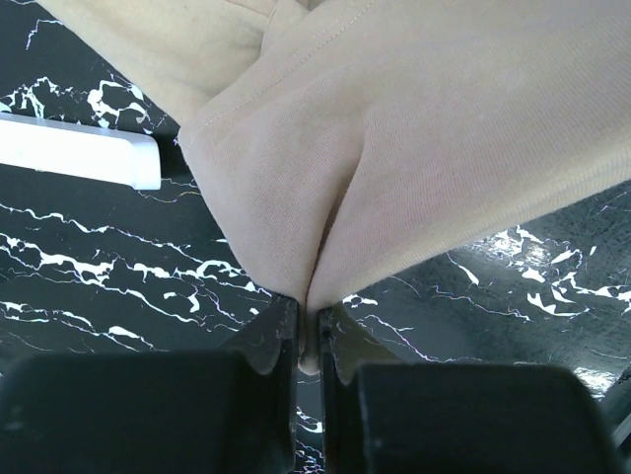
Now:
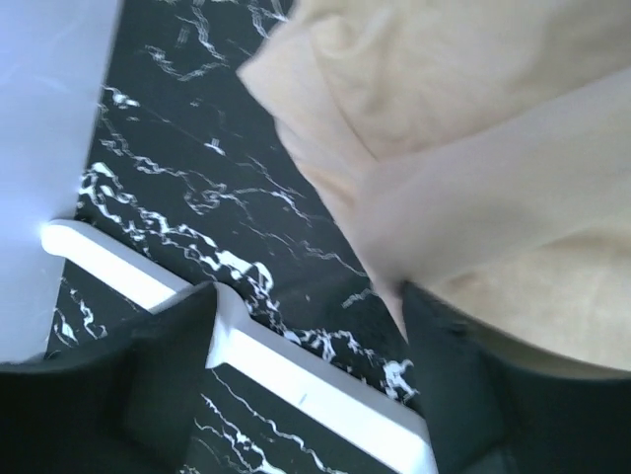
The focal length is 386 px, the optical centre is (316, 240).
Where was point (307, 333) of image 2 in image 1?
[11, 96]
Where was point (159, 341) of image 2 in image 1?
on the gripper
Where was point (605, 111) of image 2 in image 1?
out of view
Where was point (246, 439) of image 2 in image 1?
[18, 241]
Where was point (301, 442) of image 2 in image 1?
[60, 216]
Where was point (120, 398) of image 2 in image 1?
on the gripper
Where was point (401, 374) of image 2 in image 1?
[103, 99]
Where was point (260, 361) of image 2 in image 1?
out of view
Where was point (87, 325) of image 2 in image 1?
out of view
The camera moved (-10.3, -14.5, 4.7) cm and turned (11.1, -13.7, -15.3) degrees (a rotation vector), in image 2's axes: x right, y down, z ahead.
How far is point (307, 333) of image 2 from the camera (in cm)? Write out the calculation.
Same point in image 1: (11, 96)
Lens distortion: small
Corrected for the turn = (11, 96) rotated by (-11.1, 13.7, 15.3) degrees = (180, 138)
Shift in y = 138 - 333 = -195 px
Pixels from centre = 138 - 240 = -102 px
Depth = (focal length × move down - pixels from centre × move ahead) / shift = (386 × (-14.5) - (-102) × 4.7) / (-195) = (-5597 - (-479.4)) / (-195) = -5117.6 / (-195) = 26.2 cm
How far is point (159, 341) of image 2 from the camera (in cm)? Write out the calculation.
Same point in image 1: it moves with the camera, so can't triangulate
Depth ≈ 9.2 cm
